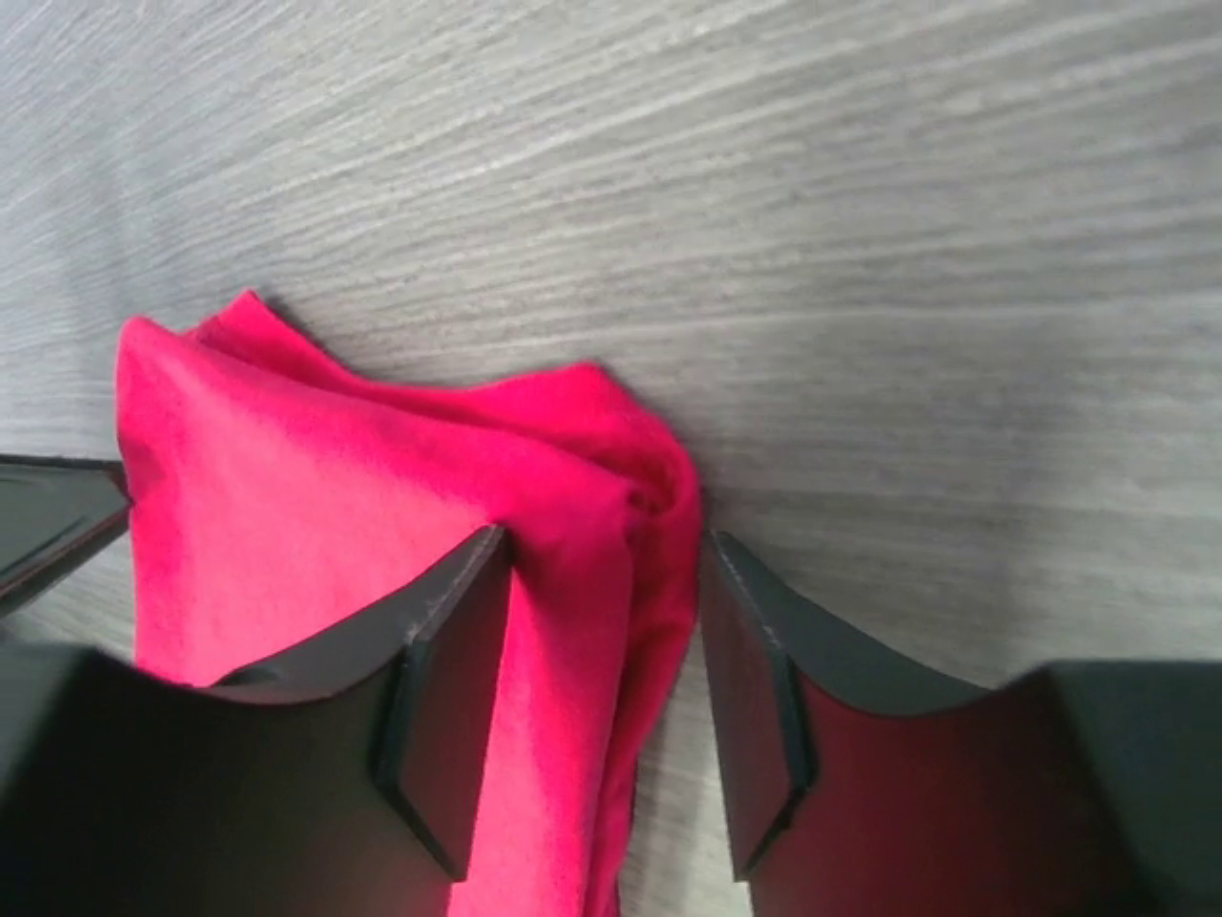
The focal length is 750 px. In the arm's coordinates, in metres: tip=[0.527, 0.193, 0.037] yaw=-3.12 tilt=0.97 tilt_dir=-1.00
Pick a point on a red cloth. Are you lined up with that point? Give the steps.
Red cloth: pixel (298, 486)
Where the gripper would land if it went straight down: (599, 547)
Gap right in the image ≈ -0.088 m
Gap up in the image ≈ 0.006 m
Image right, in the arm's axes = (cos(yaw), sin(yaw)) = (cos(-3.12), sin(-3.12)) = (-1.000, -0.022)
Image up, in the arm's axes = (-sin(yaw), cos(yaw)) = (0.022, -1.000)
Move = gap right × image right + gap up × image up = -0.088 × (-1.000, -0.022) + 0.006 × (0.022, -1.000) = (0.088, -0.004) m
New position = tip + move = (0.527, 0.193) + (0.088, -0.004) = (0.615, 0.189) m
Length of the move = √(0.088² + (-0.004)²) = 0.088 m
Lined up (within 0.02 m)? 0.088 ≥ 0.02, so no
